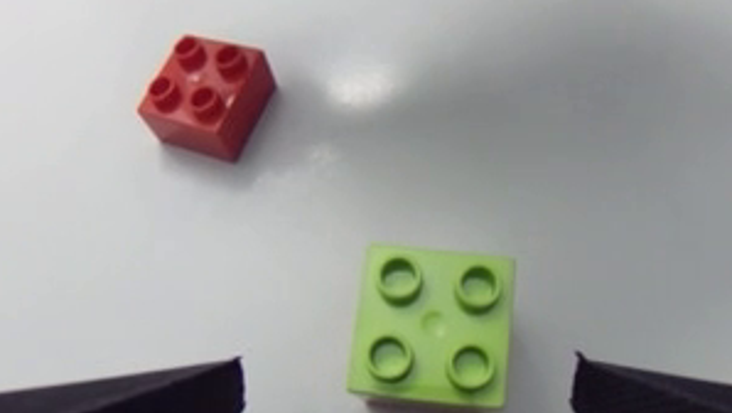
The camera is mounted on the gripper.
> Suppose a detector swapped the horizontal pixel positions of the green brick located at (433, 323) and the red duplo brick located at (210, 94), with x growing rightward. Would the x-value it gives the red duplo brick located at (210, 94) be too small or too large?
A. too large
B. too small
A
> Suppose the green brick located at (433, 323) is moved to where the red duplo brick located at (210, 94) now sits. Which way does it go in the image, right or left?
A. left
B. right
A
